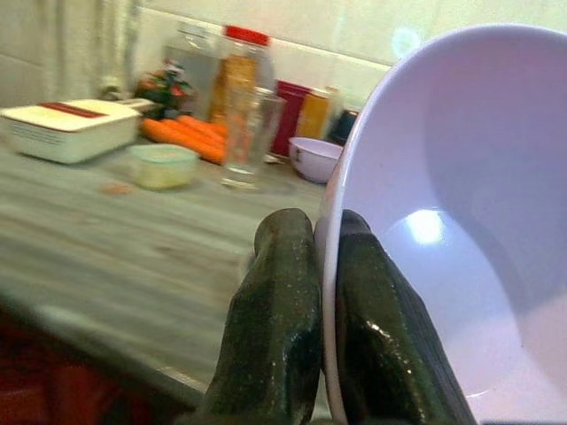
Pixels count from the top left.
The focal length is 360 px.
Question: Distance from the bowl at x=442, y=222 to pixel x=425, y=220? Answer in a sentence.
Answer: The direct distance between pixel x=425, y=220 and the bowl at x=442, y=222 works out to 0.7 centimeters.

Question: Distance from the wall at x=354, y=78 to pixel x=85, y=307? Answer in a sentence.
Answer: The direct distance between pixel x=85, y=307 and the wall at x=354, y=78 works out to 74.9 centimeters.

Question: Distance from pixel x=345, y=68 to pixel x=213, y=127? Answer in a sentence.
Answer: The direct distance between pixel x=213, y=127 and pixel x=345, y=68 works out to 33.4 centimeters.

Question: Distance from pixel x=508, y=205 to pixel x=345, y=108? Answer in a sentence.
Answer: The direct distance between pixel x=345, y=108 and pixel x=508, y=205 works out to 69.2 centimeters.

